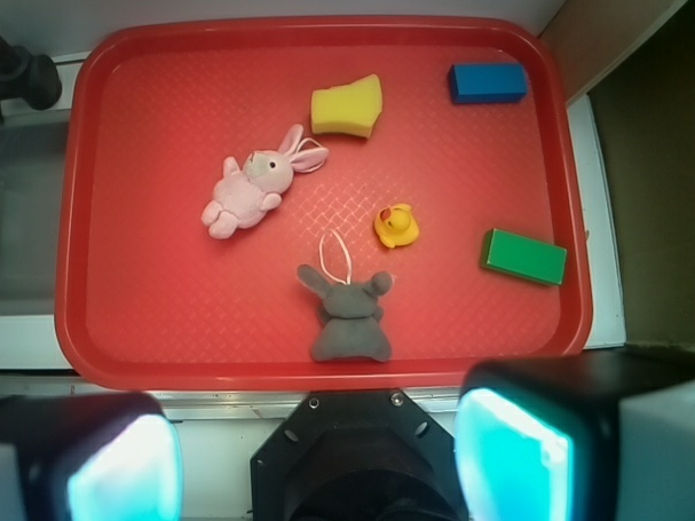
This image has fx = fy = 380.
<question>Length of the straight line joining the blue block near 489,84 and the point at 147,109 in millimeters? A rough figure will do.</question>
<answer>286 millimeters.</answer>
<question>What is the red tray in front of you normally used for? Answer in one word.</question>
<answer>Carrying</answer>
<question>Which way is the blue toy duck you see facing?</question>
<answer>The duck is yellow, not blue.</answer>
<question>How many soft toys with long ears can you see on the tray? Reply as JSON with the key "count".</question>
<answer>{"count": 2}</answer>
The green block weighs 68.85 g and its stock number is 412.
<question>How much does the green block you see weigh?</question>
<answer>The green block weighs 68.85 g.</answer>
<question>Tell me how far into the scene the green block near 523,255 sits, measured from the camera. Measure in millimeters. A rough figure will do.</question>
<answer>292 millimeters.</answer>
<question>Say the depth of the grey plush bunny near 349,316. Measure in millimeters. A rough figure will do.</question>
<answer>259 millimeters.</answer>
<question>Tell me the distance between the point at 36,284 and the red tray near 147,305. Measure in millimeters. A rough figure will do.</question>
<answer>102 millimeters.</answer>
